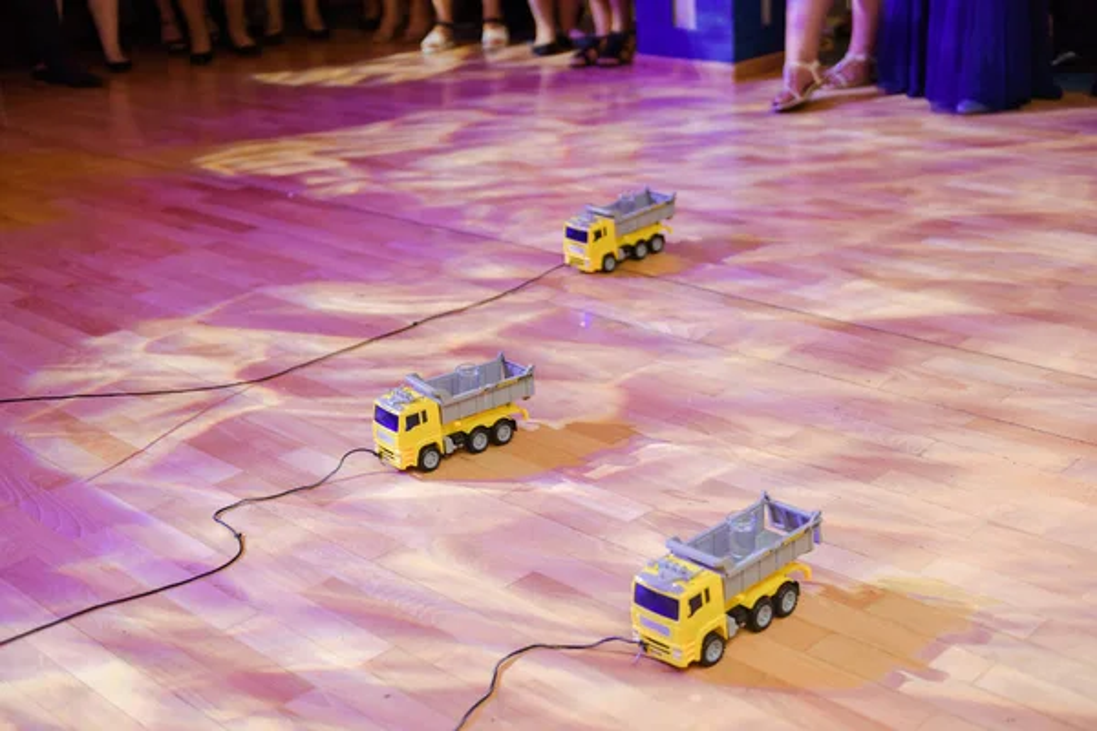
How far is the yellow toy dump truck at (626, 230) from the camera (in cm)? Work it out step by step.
Edges: (562, 249), (674, 213)
Actual size ≈ 27.2 cm
Size in pixels = √((674 − 562)² + (249 − 213)²) = 118 px
Focal length ≈ 1390 px
Depth = focal length × actual size ÷ size in pixels = 1390 × 27.2 ÷ 118 = 320.4 cm
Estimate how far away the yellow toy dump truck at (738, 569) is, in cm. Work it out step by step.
Edges: (636, 639), (821, 514)
Actual size ≈ 29.4 cm
Size in pixels = √((821 − 636)² + (639 − 514)²) = 223 px
Depth = focal length × actual size ÷ size in pixels = 1390 × 29.4 ÷ 223 = 183.3 cm
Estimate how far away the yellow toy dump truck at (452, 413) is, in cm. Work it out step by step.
Edges: (371, 429), (533, 394)
Actual size ≈ 28.3 cm
Size in pixels = √((533 − 371)² + (429 − 394)²) = 166 px
Depth = focal length × actual size ÷ size in pixels = 1390 × 28.3 ÷ 166 = 237.0 cm
